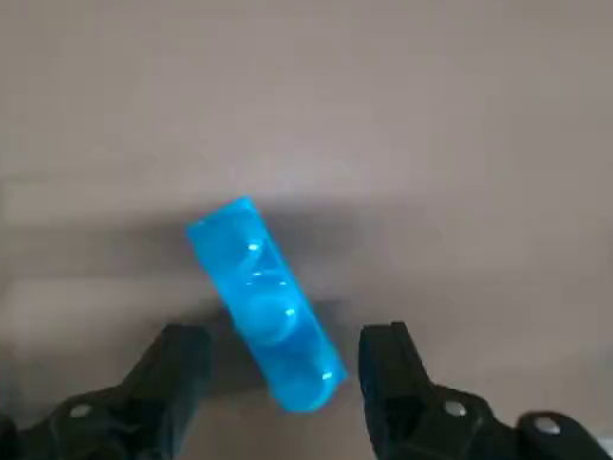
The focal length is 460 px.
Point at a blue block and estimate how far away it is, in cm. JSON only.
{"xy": [266, 305], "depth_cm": 18.7}
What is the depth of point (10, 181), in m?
0.232
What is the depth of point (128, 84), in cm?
23.9
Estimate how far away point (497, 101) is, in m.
0.258
